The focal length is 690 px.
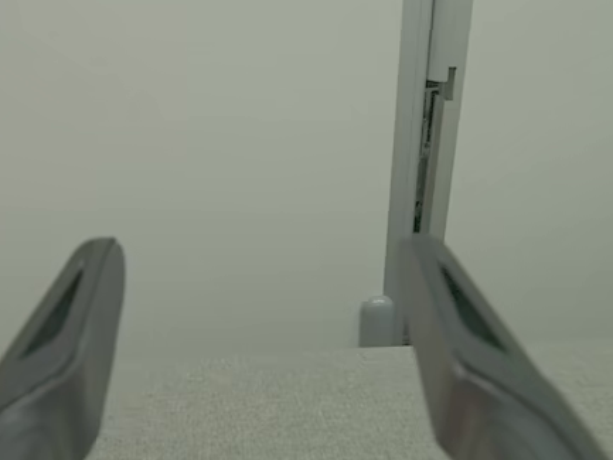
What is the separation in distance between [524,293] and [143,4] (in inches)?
20.82

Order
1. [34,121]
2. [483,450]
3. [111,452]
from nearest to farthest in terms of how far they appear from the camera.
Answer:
[483,450], [111,452], [34,121]

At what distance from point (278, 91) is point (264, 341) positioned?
0.29 meters

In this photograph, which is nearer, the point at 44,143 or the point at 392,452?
the point at 392,452

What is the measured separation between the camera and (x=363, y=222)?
2.502 feet

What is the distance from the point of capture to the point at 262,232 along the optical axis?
2.467ft

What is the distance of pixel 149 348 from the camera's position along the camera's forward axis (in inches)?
30.76

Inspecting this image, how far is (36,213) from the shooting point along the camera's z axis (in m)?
0.71

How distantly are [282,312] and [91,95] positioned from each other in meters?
0.31

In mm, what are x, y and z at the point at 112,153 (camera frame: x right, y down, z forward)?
(-197, -79, 699)

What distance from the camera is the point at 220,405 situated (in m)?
0.40

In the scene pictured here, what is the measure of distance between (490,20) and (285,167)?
255 millimetres

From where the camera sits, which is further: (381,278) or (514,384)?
(381,278)

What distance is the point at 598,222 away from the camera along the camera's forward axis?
31.39 inches

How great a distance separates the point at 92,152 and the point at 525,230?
0.48 m

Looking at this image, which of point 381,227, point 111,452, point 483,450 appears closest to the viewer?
point 483,450

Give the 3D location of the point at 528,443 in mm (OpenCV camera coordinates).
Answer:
(23, 22, 73)

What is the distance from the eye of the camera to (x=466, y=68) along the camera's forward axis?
0.71 m

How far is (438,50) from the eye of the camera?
2.314 feet

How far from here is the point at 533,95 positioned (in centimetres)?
73.2

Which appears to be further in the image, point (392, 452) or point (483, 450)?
point (392, 452)

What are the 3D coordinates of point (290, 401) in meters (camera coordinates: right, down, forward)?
(-0.009, 0.098, 0.403)

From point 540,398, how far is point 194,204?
2.198ft
